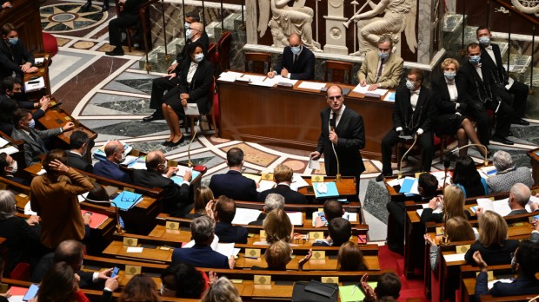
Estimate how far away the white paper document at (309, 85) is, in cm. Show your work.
Edges: (298, 84), (324, 87)
Real size ≈ 32.3 cm
Apparent size = √((324 - 298)² + (87 - 84)²) = 26 px
Focal length ≈ 1780 px
Depth = focal length · real size / apparent size = 1780 · 32.3 / 26 = 2211.3 cm
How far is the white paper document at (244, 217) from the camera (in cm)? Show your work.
Edges: (232, 223), (261, 211)
Real size ≈ 28.5 cm
Apparent size = √((261 - 232)² + (223 - 211)²) = 31 px
Depth = focal length · real size / apparent size = 1780 · 28.5 / 31 = 1636.5 cm
